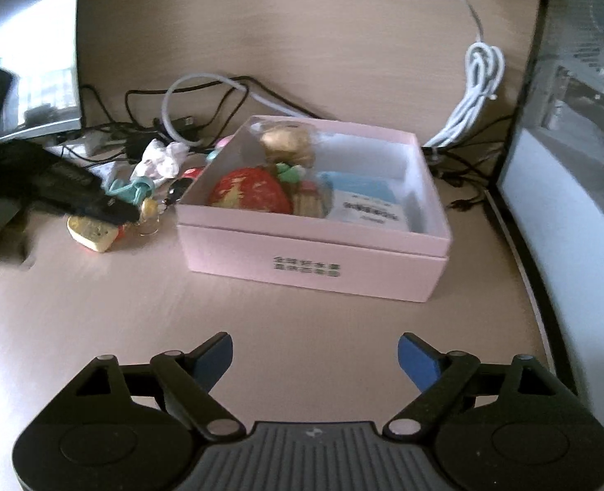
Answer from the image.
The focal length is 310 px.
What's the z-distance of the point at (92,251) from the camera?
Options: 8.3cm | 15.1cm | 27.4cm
27.4cm
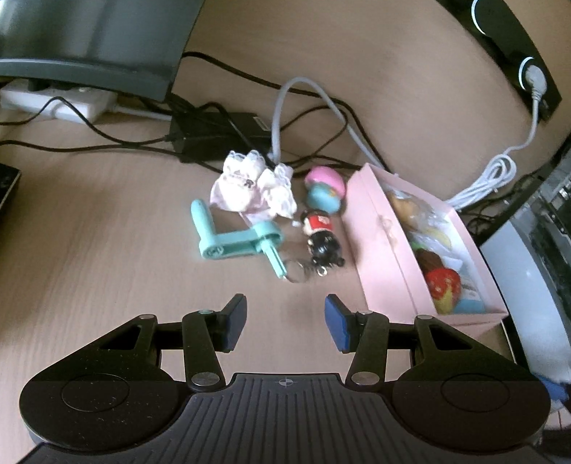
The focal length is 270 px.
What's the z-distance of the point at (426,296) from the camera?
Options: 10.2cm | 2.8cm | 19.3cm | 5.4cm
19.3cm
